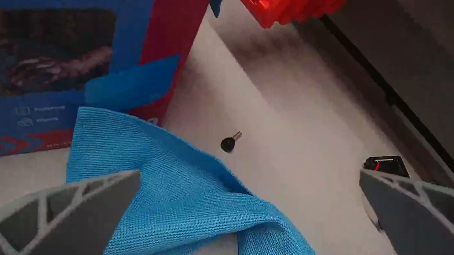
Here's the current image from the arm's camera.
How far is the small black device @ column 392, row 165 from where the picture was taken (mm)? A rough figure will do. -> Estimated at 406mm.
